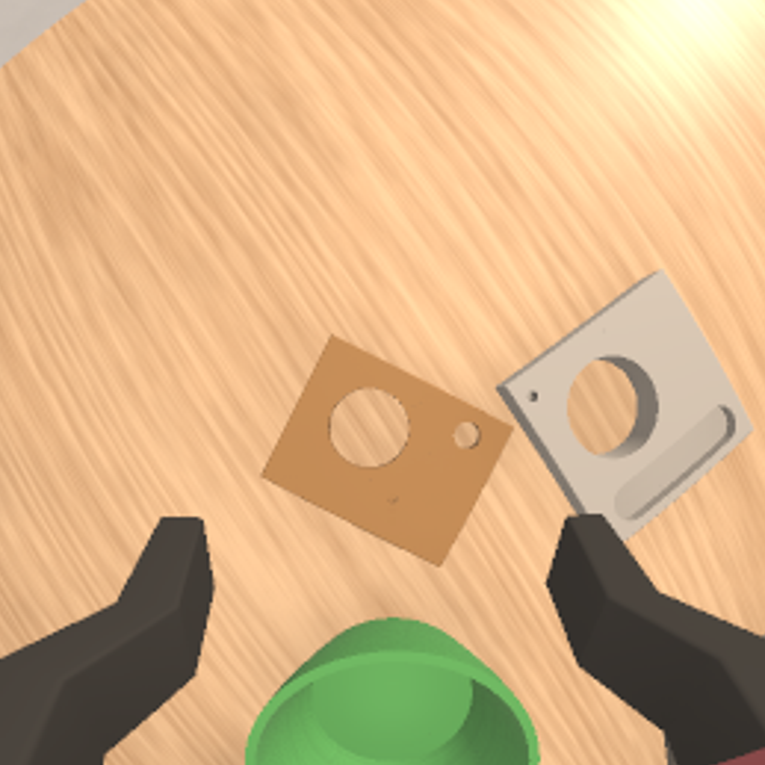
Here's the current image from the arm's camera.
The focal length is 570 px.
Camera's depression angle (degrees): 88
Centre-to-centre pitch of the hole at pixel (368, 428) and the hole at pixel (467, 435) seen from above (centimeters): 4.6
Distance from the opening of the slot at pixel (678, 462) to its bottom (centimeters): 0.8
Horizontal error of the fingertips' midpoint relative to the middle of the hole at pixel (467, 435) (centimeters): 4.0
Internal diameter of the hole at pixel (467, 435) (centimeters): 1.3
